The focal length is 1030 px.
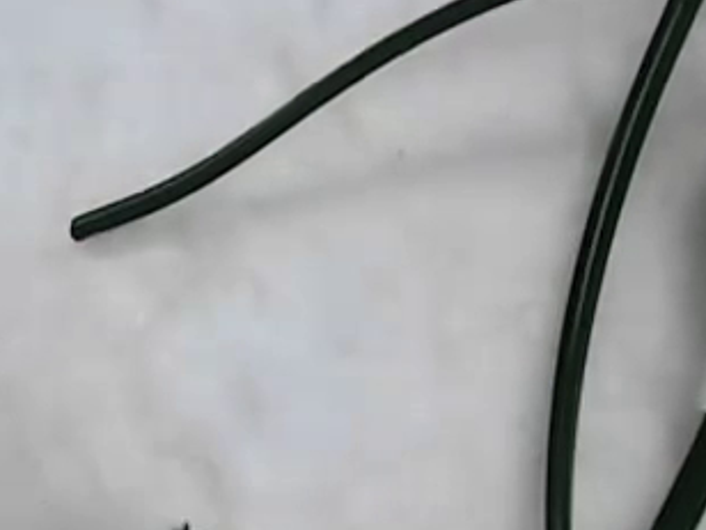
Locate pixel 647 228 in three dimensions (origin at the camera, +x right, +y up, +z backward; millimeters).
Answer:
(41, 5, -153)

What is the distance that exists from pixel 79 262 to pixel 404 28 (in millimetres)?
69

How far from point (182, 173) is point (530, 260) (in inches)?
2.31

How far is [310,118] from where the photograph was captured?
0.568 feet

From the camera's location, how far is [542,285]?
156 mm

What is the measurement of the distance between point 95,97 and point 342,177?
5.1 cm

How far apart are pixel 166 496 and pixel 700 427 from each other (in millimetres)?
83

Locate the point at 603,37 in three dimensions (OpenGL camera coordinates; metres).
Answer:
(0.036, 0.033, -0.160)

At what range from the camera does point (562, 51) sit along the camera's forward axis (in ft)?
0.531

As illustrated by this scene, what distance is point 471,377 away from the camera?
156 millimetres

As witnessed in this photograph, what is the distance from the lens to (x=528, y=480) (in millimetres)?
151

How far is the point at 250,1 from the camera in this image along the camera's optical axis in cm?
18.1

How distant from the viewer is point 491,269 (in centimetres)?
15.9

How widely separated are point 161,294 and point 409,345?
4.5 cm

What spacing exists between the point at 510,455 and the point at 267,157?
2.48 inches

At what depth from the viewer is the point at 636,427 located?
14.8 centimetres

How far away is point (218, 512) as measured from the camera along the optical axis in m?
0.164

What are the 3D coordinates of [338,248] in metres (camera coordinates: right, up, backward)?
(-0.002, 0.003, -0.167)
